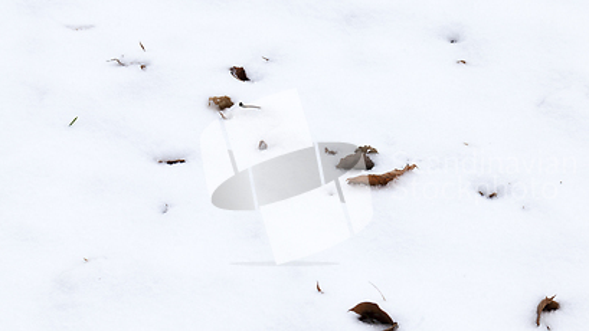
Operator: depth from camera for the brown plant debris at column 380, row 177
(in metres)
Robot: About 0.643 m.
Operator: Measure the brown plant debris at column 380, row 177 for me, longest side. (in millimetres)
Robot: 65 mm or so.
